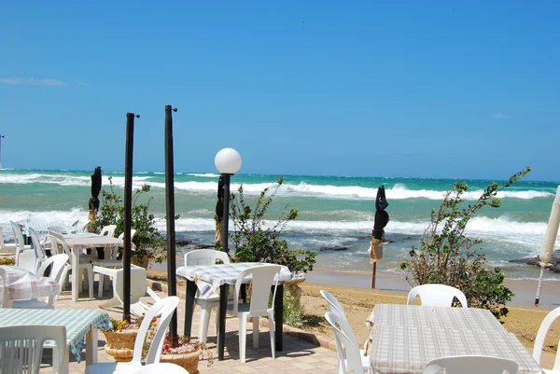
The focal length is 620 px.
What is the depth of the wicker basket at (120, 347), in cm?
441.4
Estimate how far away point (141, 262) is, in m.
9.312
